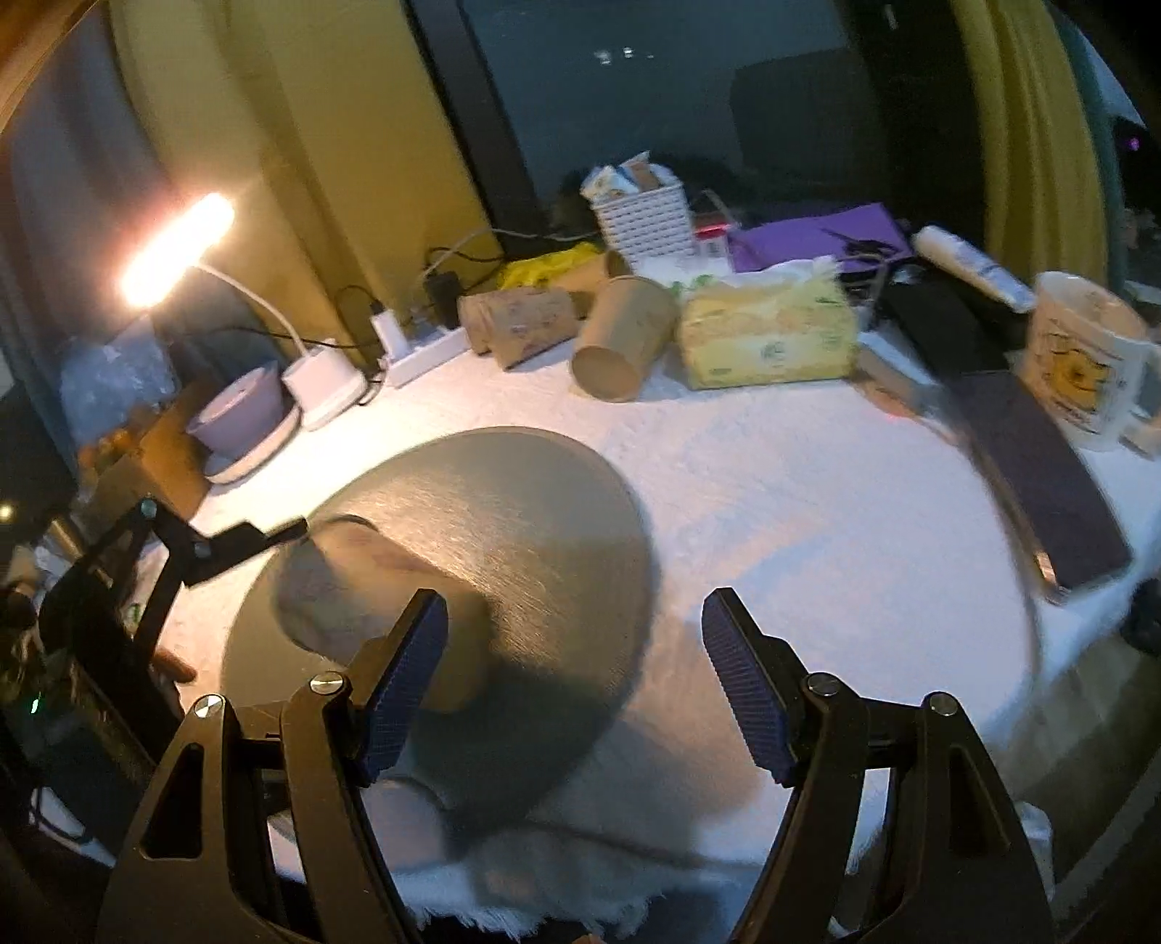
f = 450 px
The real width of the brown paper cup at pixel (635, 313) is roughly 2.3 inches.
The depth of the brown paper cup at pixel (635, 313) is 11.9 inches.
